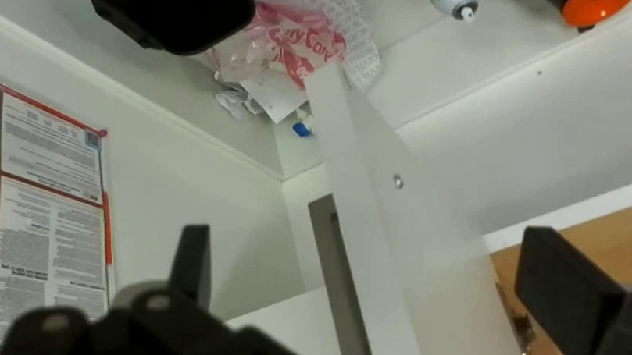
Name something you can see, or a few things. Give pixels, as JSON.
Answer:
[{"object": "open door", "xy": [361, 228]}]

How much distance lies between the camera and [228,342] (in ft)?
0.31

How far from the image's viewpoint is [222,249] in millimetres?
820

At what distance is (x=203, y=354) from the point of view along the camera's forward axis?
0.296ft

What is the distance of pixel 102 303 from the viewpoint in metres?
0.59

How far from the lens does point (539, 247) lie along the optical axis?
0.15 metres

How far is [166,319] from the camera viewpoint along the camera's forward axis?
0.11m
